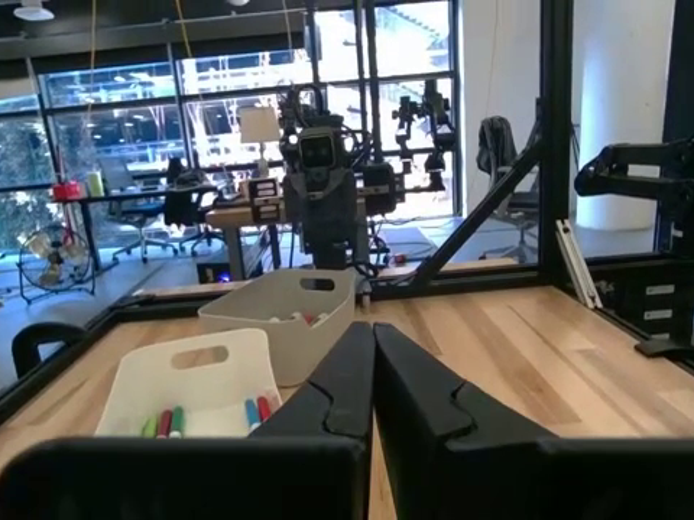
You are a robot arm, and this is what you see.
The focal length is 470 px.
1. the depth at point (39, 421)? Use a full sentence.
The camera sees point (39, 421) at a depth of 50 cm.
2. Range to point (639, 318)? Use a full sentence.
In camera coordinates, point (639, 318) has a depth of 80 cm.
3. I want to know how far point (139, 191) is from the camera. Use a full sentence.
The camera sees point (139, 191) at a depth of 432 cm.
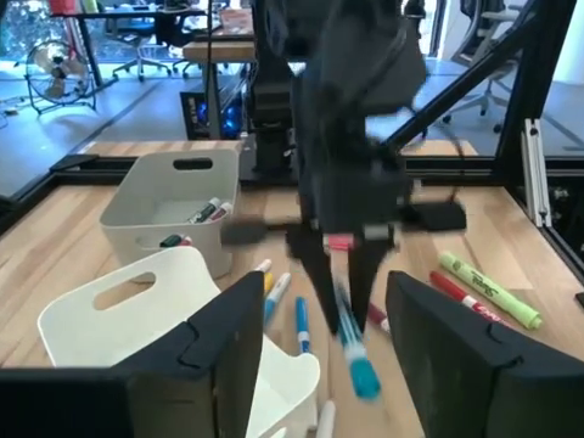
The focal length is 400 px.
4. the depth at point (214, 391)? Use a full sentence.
The camera sees point (214, 391) at a depth of 6 cm.
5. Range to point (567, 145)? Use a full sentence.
In camera coordinates, point (567, 145) has a depth of 252 cm.
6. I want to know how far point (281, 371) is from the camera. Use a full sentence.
The camera sees point (281, 371) at a depth of 31 cm.
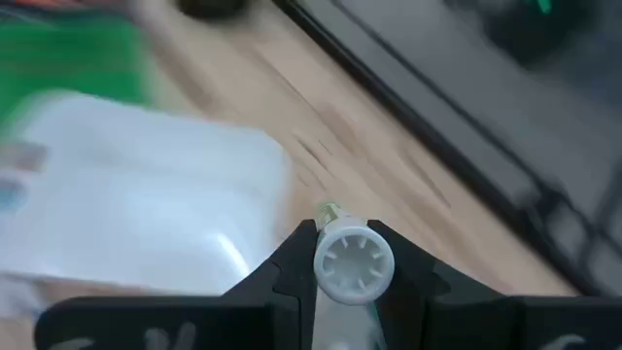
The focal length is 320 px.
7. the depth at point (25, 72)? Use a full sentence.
The camera sees point (25, 72) at a depth of 32 cm.
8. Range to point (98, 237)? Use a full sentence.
In camera coordinates, point (98, 237) has a depth of 27 cm.
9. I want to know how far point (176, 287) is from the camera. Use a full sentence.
The camera sees point (176, 287) at a depth of 27 cm.
